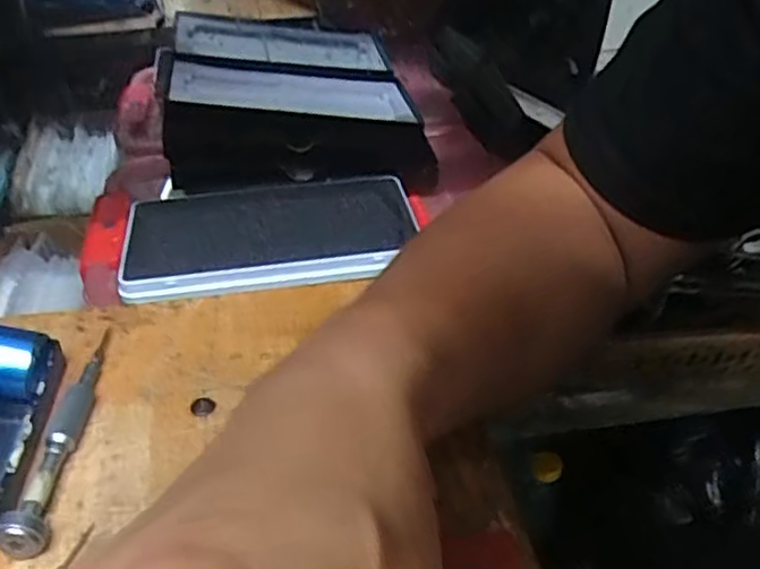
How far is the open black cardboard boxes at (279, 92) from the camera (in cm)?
57.6
